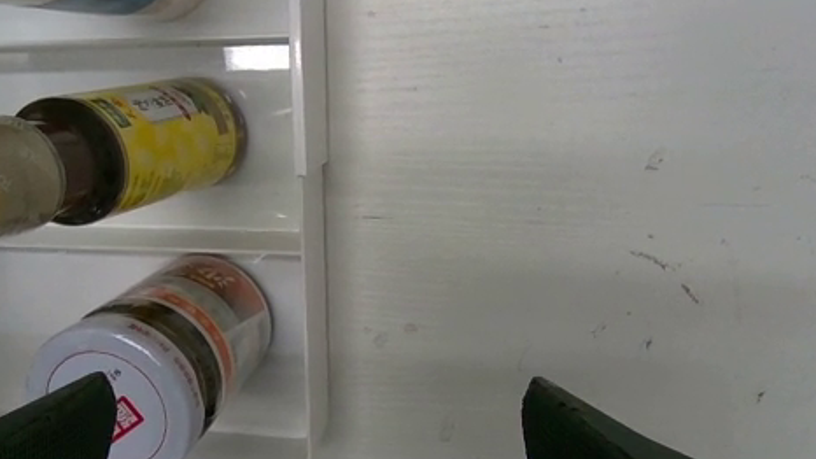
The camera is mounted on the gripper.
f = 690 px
Q1. aligned with the tray at (310, 286) within 0.039 m? Answer yes or no.
A1. No.

Q2. Check whether the end effector's approach axis comes within 0.037 m of the bottle at (91, 160). Answer yes or no.
A2. No.

Q3. how far in front of the tool tip is the bottle at (91, 160), along the approach
In metres, please.
A3. 0.066 m.

